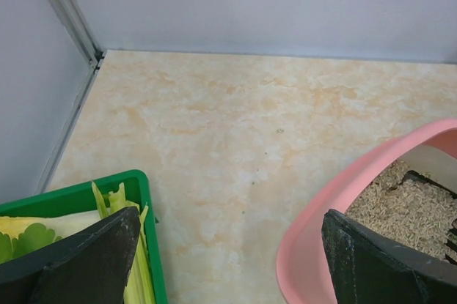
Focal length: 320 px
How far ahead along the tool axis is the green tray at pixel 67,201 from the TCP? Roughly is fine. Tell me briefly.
Close to 16 cm.

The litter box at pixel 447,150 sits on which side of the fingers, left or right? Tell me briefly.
The litter box at pixel 447,150? right.

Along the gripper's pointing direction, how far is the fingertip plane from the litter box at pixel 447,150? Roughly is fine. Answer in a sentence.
It's 18 cm.

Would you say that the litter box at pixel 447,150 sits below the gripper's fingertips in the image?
No.

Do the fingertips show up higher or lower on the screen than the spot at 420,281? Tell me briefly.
In the photo, the fingertips appear higher than the spot at 420,281.

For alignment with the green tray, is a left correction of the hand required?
Yes.

